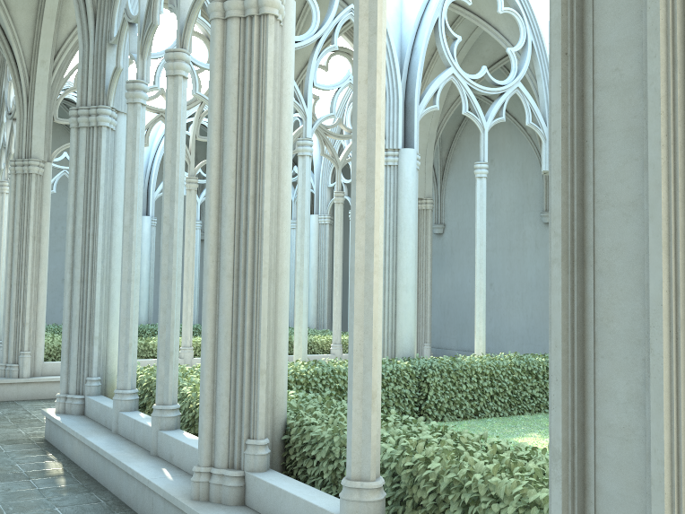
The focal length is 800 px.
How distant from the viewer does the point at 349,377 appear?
4.42 m

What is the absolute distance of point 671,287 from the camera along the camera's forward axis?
94.7 inches

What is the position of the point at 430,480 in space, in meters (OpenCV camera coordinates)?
(0.48, 1.20, 4.31)

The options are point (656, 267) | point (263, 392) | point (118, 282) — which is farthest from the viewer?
point (118, 282)

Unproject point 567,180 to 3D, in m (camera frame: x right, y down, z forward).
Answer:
(0.79, -0.27, 2.78)

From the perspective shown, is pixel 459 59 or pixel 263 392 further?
pixel 459 59

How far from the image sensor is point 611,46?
2.71 m

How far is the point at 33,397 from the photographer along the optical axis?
1345 cm

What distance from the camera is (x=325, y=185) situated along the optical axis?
72.1 feet

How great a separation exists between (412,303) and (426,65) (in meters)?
7.27

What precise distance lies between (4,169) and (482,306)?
10.2 metres

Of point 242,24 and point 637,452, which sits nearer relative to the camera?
point 637,452

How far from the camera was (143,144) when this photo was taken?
28.0 ft

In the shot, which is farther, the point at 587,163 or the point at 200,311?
the point at 200,311

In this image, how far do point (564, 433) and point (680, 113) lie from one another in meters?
1.13

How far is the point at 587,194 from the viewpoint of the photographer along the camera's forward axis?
2.77m

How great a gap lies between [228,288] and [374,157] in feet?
5.81

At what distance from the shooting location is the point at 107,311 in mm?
9774

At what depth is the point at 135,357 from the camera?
8.41 metres

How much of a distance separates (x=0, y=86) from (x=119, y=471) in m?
13.0

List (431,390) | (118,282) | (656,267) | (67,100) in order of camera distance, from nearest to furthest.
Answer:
(656,267), (118,282), (431,390), (67,100)

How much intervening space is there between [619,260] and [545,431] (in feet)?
27.4

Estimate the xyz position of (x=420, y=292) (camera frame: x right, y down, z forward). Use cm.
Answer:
(175, 81, 1794)
